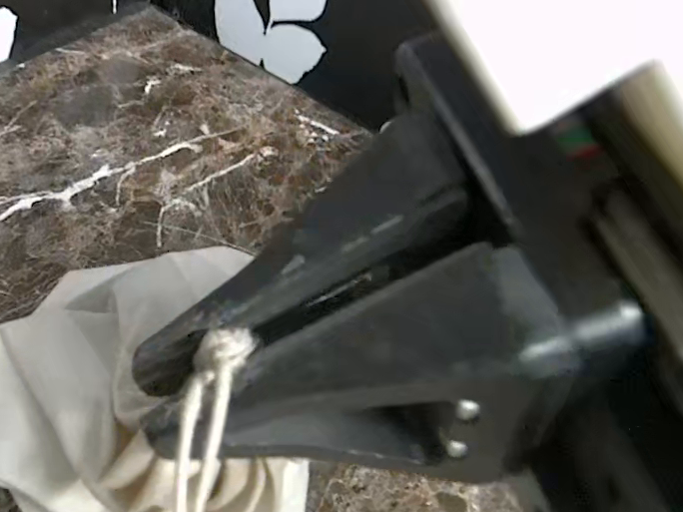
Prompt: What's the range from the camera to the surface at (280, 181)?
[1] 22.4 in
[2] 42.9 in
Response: 1

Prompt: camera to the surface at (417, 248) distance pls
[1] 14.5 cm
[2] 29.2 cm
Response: 1

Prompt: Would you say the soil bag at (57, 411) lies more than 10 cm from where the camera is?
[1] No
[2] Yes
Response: 2

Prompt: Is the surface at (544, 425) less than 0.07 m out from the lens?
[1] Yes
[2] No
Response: 2

